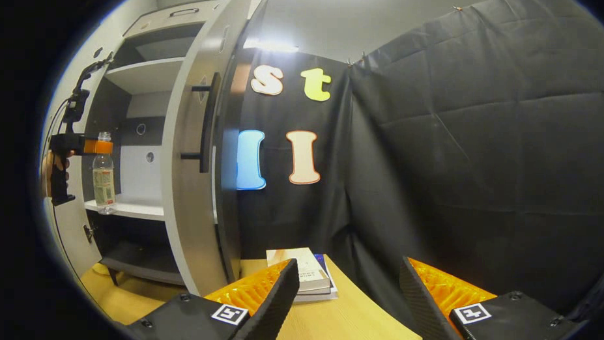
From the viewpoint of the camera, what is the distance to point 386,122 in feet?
3.030

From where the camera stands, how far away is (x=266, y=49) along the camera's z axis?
106.0 cm

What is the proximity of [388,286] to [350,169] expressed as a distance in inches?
30.70

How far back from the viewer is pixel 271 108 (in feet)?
3.534

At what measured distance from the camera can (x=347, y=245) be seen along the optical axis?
3.830 ft

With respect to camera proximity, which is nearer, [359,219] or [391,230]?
[391,230]

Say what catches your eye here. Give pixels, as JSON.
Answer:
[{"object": "bottle", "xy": [104, 179]}, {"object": "shelf", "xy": [126, 209]}, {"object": "wooden table", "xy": [335, 338]}]

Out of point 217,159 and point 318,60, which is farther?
point 318,60

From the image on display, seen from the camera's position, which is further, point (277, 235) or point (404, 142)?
point (277, 235)

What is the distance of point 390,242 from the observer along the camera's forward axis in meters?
0.866

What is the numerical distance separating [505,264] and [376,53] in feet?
4.437

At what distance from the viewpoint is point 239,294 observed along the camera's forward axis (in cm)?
9.7

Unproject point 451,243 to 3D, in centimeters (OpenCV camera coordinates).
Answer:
(53.4, 31.7, 57.2)

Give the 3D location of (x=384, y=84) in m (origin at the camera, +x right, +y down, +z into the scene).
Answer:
(0.406, -0.514, 0.935)

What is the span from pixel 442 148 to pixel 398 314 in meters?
0.967

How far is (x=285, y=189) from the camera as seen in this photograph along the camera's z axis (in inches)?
42.91

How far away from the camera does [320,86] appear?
3.962 ft

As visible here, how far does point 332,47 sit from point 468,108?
1249mm
